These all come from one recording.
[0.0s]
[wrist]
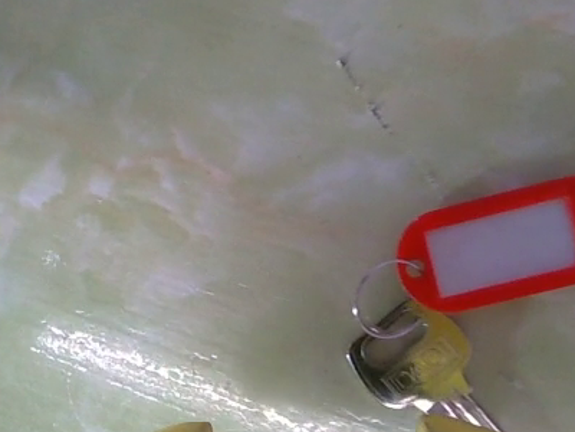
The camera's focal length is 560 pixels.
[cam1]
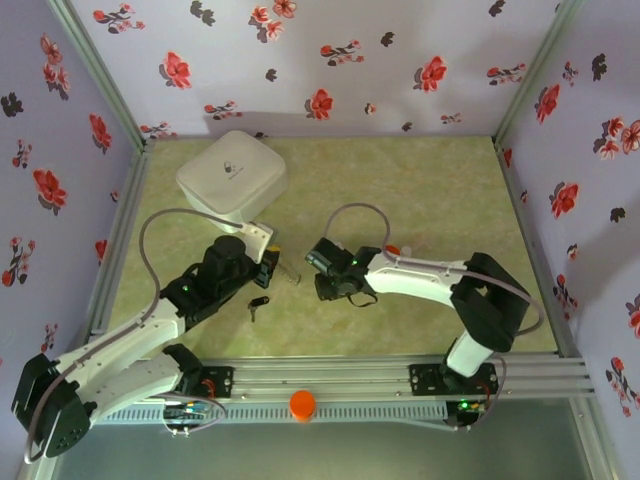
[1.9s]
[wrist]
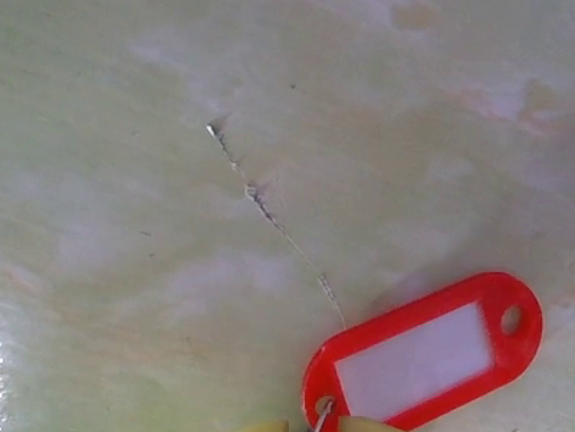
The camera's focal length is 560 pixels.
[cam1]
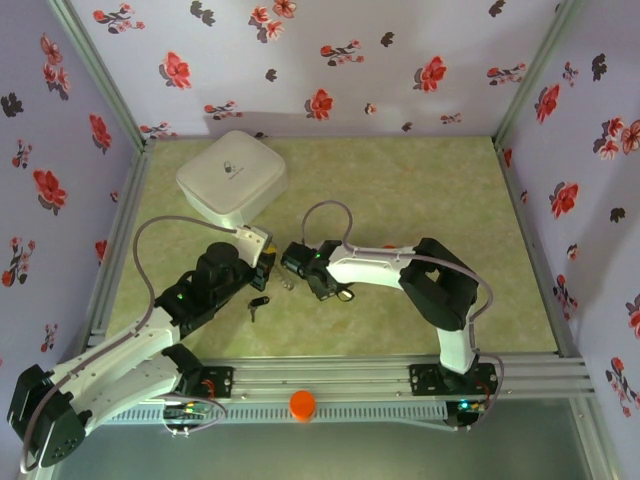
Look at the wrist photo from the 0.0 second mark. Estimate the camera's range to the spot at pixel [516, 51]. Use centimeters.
Roughly 11.5 cm.
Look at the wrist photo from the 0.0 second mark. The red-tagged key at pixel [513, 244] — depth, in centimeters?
Depth: 11.6 cm.
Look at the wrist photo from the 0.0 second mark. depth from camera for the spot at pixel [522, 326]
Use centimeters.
Approximately 12.0 cm.
